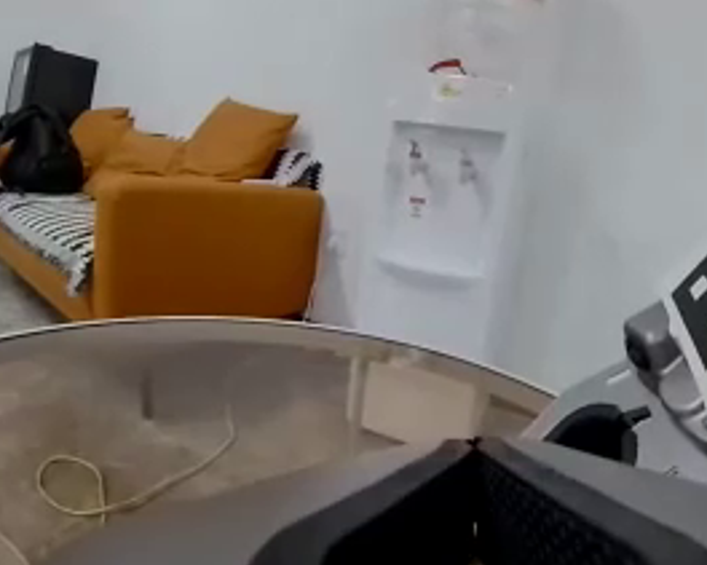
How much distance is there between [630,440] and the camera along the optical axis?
0.14 meters

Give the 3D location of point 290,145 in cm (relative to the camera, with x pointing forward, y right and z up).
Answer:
(139.2, -23.1, 46.8)

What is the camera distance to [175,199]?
3.025 ft

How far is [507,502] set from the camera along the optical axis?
0.09m

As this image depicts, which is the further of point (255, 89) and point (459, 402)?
point (255, 89)

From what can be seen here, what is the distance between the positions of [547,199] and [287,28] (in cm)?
111.8

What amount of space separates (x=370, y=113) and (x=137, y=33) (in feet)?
5.28

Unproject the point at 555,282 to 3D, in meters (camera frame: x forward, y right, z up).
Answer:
(0.980, 0.529, -0.009)

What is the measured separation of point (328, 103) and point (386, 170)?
579mm

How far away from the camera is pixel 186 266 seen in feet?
3.28

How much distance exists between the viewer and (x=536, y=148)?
0.95 metres

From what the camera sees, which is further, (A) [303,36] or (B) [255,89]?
(B) [255,89]

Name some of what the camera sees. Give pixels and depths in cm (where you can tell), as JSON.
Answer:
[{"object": "orange sofa", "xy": [162, 231], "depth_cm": 91.8}, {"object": "water dispenser", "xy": [448, 191]}]

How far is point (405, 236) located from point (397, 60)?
2.081 feet

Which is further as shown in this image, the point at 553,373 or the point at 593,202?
the point at 553,373

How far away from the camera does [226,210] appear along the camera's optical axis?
1.05 meters

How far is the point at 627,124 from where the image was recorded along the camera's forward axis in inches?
31.73

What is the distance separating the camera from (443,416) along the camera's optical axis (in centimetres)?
40.5
